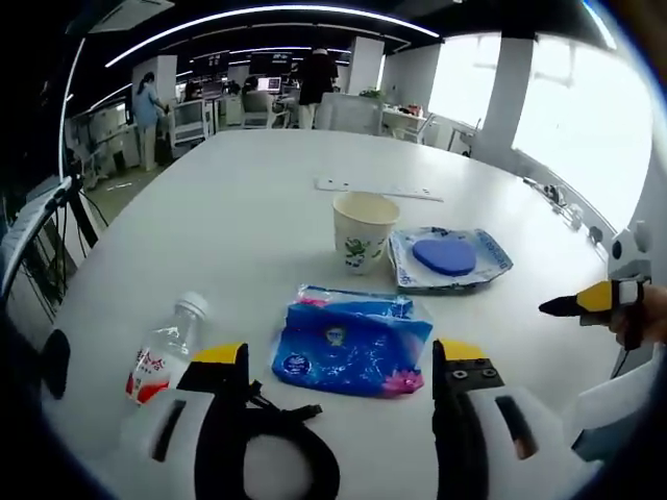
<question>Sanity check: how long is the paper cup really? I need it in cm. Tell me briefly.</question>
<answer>It measures roughly 9.2 centimeters.</answer>
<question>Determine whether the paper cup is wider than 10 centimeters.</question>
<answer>no</answer>
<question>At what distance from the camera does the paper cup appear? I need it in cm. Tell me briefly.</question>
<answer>The depth is 25.4 centimeters.</answer>
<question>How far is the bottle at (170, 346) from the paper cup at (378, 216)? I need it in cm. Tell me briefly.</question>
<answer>Roughly 24.5 centimeters.</answer>
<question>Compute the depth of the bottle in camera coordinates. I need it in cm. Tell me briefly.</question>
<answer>Estimated at 11.1 centimeters.</answer>
